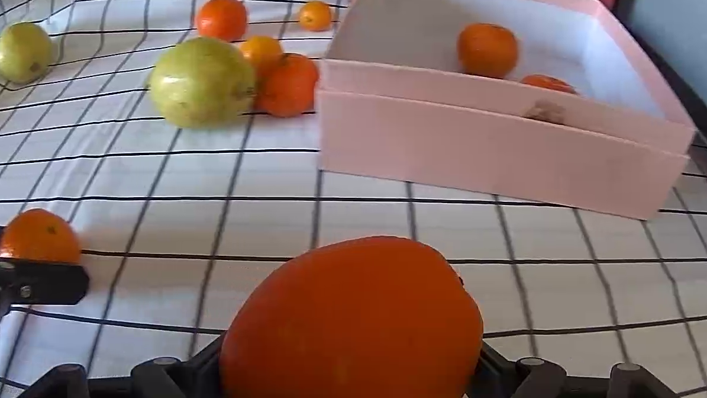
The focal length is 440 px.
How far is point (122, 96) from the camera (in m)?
0.31
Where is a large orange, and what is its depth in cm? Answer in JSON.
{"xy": [353, 352], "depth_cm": 9.9}
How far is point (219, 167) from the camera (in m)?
0.25
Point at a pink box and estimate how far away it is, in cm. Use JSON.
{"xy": [399, 108], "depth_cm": 20.3}
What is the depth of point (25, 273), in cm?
13.9
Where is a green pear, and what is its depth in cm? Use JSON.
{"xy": [202, 82], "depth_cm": 22.6}
